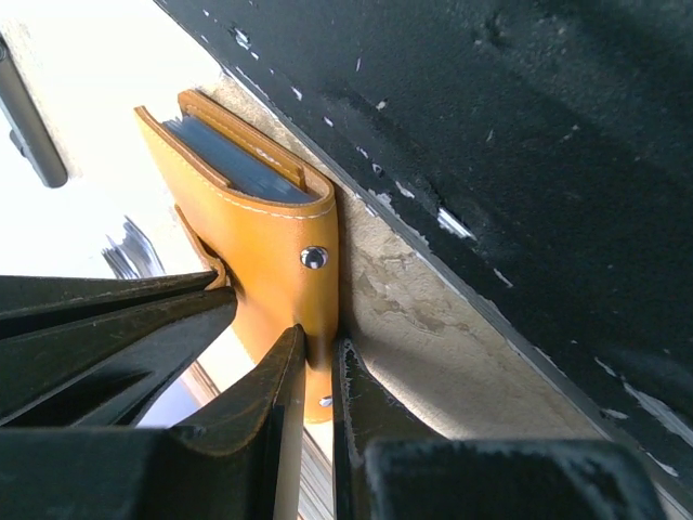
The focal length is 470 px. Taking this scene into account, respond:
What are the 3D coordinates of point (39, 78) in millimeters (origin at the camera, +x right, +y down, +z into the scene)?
(-232, -137, 349)

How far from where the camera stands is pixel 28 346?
0.120 m

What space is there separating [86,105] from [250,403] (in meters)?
0.263

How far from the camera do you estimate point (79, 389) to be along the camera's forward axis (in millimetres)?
123

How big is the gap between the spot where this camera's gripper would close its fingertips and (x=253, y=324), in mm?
29

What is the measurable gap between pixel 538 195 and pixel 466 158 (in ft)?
0.040

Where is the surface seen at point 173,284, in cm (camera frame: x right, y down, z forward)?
(-5.6, 0.8, 15.0)

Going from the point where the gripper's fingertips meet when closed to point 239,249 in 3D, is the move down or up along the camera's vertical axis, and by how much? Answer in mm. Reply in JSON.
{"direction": "up", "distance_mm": 28}

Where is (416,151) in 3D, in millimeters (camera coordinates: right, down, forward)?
(12, -18, 77)

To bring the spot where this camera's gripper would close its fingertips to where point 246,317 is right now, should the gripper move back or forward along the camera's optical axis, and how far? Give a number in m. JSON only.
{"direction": "forward", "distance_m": 0.020}

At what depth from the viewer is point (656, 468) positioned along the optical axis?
7.3 cm

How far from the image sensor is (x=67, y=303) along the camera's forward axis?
0.436 feet

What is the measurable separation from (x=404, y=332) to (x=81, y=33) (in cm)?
19.7

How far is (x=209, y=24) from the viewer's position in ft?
0.354

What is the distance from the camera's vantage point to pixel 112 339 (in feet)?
0.421

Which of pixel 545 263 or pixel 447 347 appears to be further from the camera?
pixel 447 347

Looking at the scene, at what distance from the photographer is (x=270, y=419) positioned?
0.079 meters

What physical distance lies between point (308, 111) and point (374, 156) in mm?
19

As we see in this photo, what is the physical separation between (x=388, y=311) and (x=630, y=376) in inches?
2.41

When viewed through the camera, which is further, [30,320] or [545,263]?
[30,320]

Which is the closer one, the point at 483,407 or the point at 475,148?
the point at 475,148

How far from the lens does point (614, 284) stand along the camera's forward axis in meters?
0.061

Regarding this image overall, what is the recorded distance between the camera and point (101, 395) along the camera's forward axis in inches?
5.30

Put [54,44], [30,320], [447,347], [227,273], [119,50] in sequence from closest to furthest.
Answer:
[447,347], [30,320], [227,273], [119,50], [54,44]

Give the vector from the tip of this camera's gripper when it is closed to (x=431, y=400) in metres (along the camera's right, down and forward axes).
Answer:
(0.031, 0.012, -0.023)

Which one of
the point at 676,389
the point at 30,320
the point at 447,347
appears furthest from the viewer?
the point at 30,320

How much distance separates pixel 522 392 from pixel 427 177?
0.159 feet
